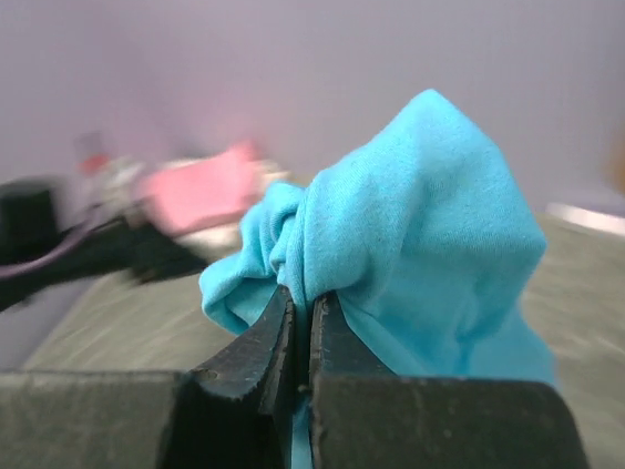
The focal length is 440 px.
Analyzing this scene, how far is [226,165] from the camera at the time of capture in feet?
2.900

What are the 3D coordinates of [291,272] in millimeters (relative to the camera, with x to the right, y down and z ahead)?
(-6, 11, 122)

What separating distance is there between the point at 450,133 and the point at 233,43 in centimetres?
67.5

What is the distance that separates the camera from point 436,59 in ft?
1.857

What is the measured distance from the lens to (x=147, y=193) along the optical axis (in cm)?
92.6

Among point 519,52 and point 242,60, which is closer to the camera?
point 519,52

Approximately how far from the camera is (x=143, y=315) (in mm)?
776

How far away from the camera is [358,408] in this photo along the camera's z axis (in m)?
0.032

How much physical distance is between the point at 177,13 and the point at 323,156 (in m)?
0.344

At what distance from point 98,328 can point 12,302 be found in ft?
1.190

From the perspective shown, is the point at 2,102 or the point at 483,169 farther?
the point at 2,102

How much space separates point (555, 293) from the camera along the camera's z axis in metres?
0.570

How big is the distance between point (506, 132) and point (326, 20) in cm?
29.5

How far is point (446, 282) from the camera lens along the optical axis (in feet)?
0.439

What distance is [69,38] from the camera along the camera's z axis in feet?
2.664

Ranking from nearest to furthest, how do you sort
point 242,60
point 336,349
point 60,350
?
point 336,349
point 242,60
point 60,350

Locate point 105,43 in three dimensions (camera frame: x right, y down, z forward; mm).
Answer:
(-411, -379, 873)

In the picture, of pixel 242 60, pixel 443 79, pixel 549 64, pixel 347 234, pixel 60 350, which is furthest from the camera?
pixel 60 350

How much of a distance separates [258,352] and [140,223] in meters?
0.458

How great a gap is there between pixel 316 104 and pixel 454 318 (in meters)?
0.644

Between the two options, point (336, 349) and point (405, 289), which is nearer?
point (336, 349)

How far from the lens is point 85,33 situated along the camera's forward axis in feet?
2.742

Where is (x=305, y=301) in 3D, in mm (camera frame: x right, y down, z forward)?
(-2, 18, 121)
